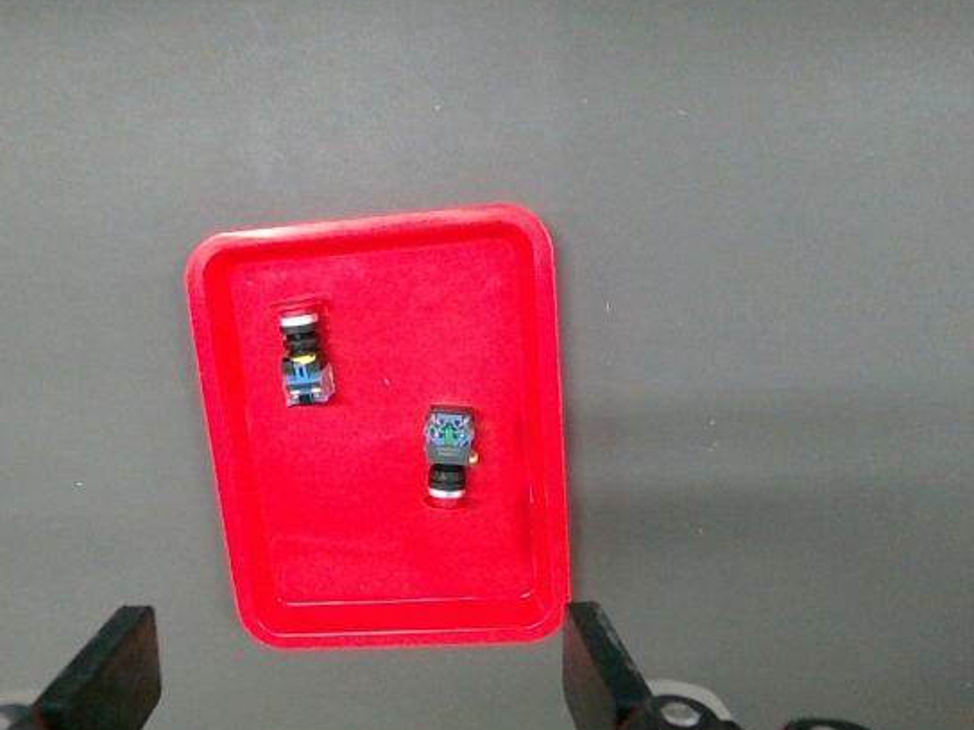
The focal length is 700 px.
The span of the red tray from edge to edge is twenty-seven centimetres.
